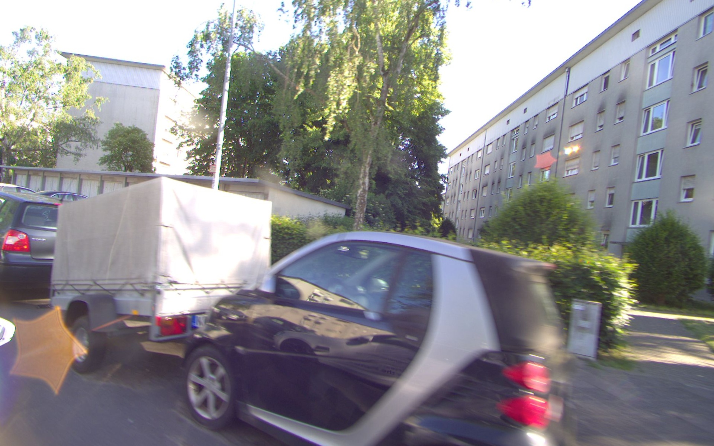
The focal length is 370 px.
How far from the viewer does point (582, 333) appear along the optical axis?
5.11 m

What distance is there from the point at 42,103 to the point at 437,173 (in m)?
32.8

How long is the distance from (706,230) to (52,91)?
49939 mm

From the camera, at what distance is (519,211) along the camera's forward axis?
695 centimetres

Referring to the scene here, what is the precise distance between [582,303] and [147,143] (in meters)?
38.9

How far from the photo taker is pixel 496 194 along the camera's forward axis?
43007 millimetres

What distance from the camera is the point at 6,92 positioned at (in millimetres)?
29392

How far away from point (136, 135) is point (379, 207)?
25404 millimetres

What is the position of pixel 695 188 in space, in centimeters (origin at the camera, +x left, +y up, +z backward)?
(-1629, 205, -1774)

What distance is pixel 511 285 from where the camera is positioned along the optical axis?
5.93ft

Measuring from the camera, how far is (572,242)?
627 cm

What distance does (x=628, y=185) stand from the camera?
72.7ft

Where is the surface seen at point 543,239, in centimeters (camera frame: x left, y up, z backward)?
(-322, -11, -640)

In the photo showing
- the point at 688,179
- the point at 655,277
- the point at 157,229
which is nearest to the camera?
the point at 157,229

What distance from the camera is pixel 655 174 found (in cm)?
2208

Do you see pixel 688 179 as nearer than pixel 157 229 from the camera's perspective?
No

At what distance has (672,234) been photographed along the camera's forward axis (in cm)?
1220

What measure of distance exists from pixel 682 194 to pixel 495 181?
25.5 meters

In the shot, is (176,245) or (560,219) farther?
(560,219)

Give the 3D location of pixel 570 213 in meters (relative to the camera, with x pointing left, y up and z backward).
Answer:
(-3.79, 0.33, -6.55)

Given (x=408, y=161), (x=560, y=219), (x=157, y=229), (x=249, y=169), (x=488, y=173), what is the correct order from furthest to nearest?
(x=488, y=173), (x=249, y=169), (x=408, y=161), (x=560, y=219), (x=157, y=229)

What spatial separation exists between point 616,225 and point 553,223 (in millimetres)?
20625

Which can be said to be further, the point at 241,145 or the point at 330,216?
the point at 241,145
